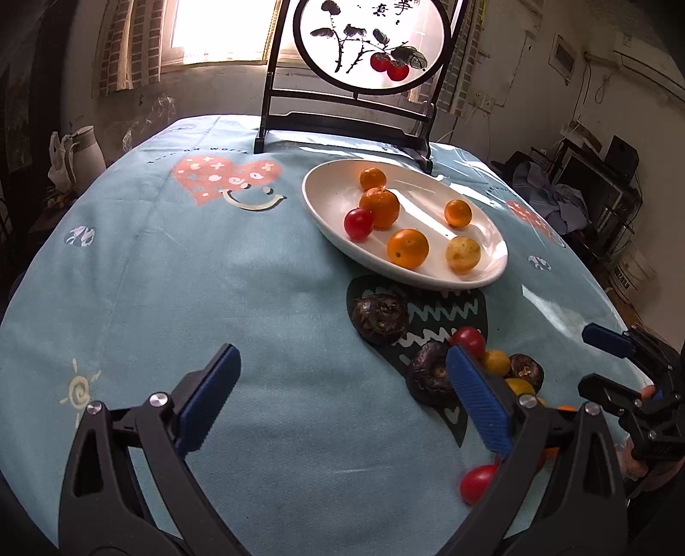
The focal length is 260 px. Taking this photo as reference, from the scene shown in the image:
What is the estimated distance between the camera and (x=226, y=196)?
0.279 m

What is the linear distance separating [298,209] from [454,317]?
20.5cm

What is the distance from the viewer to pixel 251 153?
40.2 cm

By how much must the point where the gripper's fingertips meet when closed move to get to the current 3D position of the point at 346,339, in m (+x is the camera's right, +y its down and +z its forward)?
(0.003, 0.015, 0.058)

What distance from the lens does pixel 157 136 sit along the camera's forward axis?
39.5 cm

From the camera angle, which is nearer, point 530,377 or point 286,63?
point 530,377

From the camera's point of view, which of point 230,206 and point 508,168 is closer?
point 230,206

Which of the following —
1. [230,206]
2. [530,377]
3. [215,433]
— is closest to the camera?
[215,433]

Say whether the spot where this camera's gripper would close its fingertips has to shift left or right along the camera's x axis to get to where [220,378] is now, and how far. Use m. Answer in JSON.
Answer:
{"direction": "left", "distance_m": 0.047}

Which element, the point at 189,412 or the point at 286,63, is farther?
the point at 286,63

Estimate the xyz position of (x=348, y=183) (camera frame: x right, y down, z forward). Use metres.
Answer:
(0.008, -0.120, 0.348)

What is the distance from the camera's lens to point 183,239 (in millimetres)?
214

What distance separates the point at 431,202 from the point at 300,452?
365mm

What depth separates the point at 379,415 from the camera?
5.93 inches

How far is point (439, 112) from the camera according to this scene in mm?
1015

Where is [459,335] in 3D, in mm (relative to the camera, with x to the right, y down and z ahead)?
(92, 51, 189)

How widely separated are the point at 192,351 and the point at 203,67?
3.734 feet

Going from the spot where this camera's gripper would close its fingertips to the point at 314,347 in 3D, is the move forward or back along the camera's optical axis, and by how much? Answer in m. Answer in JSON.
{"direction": "forward", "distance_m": 0.045}

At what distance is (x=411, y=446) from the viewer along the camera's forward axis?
13.7 centimetres

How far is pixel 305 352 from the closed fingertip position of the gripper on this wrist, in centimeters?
5.2

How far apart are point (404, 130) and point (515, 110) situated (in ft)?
2.343

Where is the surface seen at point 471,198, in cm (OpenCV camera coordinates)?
(24.1, -13.6, 43.8)

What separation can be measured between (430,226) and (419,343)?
0.178 metres

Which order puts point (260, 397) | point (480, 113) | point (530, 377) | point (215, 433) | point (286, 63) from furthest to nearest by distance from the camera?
point (480, 113), point (286, 63), point (530, 377), point (260, 397), point (215, 433)

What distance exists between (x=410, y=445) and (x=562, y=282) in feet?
1.183

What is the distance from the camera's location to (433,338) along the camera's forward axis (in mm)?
205

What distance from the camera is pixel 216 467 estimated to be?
10.4 centimetres
